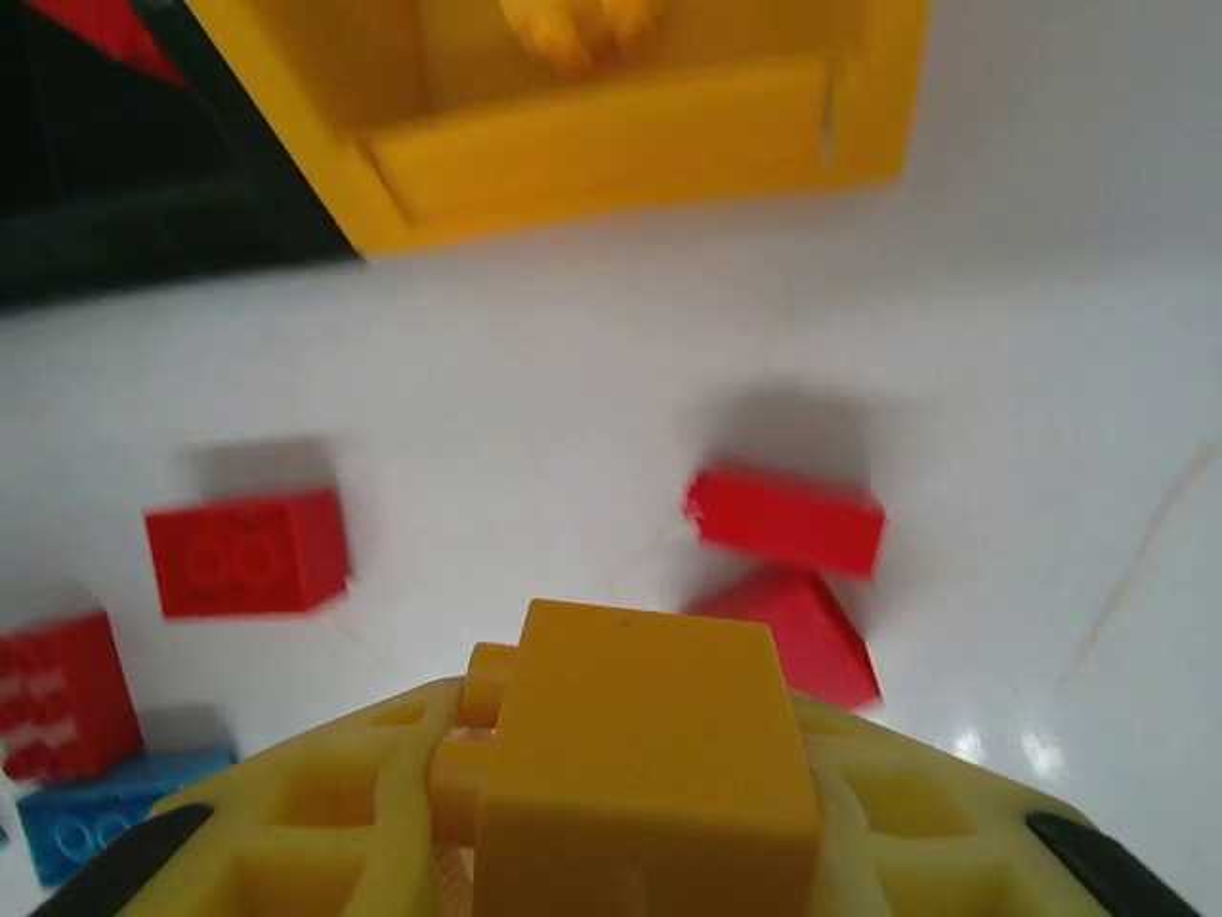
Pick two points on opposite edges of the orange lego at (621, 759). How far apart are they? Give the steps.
True size ~ 3.5 cm
Edges: (434, 759), (804, 759)
Apparent size = 804 - 434 = 370 px
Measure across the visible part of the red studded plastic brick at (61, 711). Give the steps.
True size ~ 4.8 cm
Edges: (39, 626), (79, 778)
Apparent size = sqrt((79 - 39)**2 + (778 - 626)**2) = 157 px
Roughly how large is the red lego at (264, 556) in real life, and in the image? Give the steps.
True size ~ 5.2 cm
Edges: (155, 570), (345, 546)
Apparent size = sqrt((345 - 155)**2 + (570 - 546)**2) = 192 px
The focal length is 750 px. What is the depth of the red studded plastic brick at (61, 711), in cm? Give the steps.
Depth = focal length * true size / apparent size = 750 * 4.8 / 157 = 22.9 cm
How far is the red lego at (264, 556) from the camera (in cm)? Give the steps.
Depth = focal length * true size / apparent size = 750 * 5.2 / 192 = 20.3 cm
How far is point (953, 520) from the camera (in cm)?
18.3
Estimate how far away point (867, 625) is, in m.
0.191
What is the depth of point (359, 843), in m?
0.059
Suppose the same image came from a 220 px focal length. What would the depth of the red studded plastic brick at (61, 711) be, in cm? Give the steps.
Depth = focal length * true size / apparent size = 220 * 4.8 / 157 = 6.7 cm
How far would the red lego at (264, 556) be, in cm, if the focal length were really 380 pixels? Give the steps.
Depth = focal length * true size / apparent size = 380 * 5.2 / 192 = 10.3 cm
